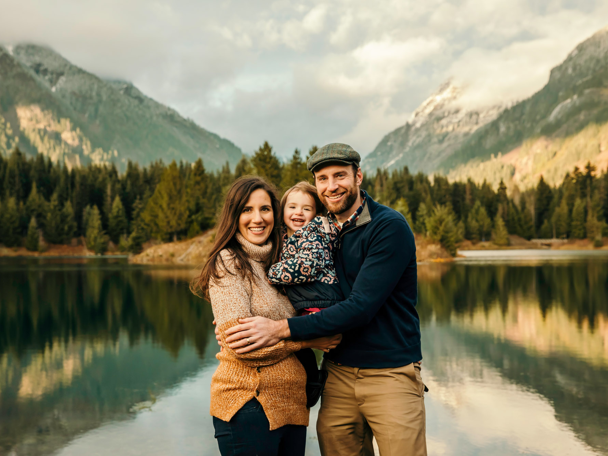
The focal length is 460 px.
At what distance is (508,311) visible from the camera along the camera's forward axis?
18687mm

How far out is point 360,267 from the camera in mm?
3181

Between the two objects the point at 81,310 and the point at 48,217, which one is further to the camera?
the point at 48,217

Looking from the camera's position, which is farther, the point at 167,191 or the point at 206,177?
the point at 206,177

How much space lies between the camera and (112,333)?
15605 millimetres

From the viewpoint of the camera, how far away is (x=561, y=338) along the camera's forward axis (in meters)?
13.9

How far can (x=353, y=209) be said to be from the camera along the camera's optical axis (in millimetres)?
3377

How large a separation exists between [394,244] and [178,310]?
18.1 metres

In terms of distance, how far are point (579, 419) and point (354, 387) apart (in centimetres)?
639

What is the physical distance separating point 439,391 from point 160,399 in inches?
216

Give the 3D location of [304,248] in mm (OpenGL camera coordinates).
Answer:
(5, -142, -3114)

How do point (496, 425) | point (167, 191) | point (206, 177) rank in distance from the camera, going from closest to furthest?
point (496, 425), point (167, 191), point (206, 177)

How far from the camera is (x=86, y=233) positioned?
261ft

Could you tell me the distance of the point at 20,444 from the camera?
22.7 feet

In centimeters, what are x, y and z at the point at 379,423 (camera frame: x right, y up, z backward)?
(53, -136, -317)

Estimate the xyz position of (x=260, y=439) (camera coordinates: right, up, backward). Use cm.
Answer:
(-28, -134, -289)

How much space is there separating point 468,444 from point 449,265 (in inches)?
1743

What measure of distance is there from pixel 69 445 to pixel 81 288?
75.4ft

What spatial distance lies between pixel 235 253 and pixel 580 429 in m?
7.01

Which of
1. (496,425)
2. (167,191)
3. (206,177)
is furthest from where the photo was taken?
(206,177)

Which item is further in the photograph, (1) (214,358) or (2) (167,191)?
(2) (167,191)

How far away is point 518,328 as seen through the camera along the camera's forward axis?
608 inches

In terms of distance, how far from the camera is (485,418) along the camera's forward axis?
7.56 meters
